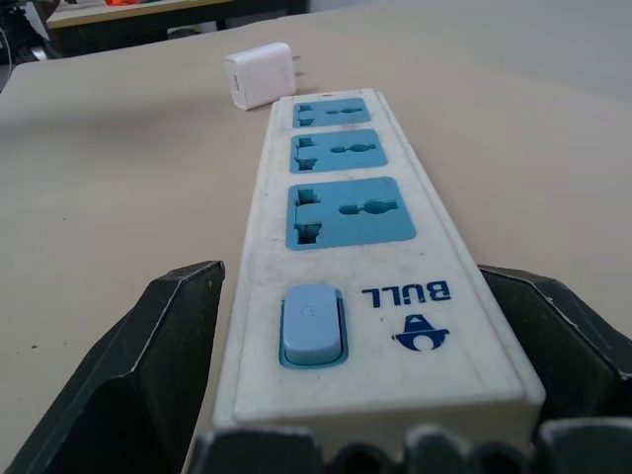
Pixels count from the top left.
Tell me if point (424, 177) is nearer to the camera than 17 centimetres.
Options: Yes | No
Yes
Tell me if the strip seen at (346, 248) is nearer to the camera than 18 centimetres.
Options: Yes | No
Yes
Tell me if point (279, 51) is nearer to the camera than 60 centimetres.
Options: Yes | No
Yes
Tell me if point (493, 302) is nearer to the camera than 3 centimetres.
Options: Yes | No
No
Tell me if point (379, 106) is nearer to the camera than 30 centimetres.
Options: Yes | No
Yes
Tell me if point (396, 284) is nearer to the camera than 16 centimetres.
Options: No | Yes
Yes
